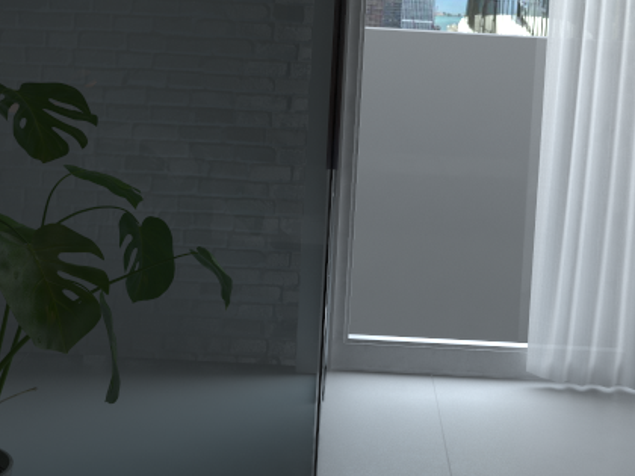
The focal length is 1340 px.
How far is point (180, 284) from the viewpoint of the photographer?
331 cm

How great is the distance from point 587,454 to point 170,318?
4.29 feet

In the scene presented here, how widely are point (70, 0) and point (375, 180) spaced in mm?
1583

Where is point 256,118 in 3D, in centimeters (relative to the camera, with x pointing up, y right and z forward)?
(29, -15, 323)

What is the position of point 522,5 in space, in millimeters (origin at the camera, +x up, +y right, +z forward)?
(776, 684, 4392)

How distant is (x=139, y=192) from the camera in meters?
3.05

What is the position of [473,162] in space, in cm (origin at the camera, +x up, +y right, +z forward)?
(26, 53, 449)

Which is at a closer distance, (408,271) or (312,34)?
(312,34)

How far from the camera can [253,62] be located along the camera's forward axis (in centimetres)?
320

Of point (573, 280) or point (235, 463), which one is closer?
point (235, 463)

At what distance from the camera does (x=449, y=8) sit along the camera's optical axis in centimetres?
440

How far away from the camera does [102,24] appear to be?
10.5 ft

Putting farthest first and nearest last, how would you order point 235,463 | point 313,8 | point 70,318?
point 235,463, point 313,8, point 70,318

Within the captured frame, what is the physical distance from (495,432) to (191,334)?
1.12 m

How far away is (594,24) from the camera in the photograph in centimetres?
426

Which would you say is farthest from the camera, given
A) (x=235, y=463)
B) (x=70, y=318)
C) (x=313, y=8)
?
(x=235, y=463)

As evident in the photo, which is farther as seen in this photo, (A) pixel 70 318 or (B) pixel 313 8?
(B) pixel 313 8

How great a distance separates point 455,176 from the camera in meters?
4.50

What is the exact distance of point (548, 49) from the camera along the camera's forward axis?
429cm

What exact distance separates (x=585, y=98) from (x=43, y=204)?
190cm

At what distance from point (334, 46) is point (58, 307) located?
123 cm

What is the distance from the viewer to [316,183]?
10.7 ft

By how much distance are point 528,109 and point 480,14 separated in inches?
14.2
